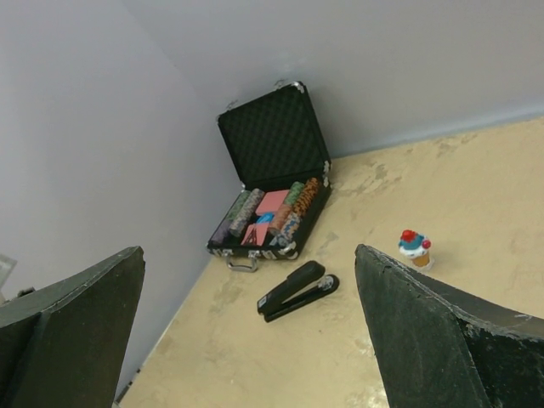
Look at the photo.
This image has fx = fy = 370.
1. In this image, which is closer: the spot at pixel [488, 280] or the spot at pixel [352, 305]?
The spot at pixel [488, 280].
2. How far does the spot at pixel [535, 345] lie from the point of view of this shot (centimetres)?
5.6 centimetres.
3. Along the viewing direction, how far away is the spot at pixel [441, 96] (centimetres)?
70.4 centimetres.
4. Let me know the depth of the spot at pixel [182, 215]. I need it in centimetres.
94.6 centimetres.
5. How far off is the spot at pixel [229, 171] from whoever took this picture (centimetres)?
105.8 centimetres.
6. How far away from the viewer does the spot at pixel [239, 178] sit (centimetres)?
107.9 centimetres.
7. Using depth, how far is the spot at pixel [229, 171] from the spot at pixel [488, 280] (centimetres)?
72.4 centimetres.
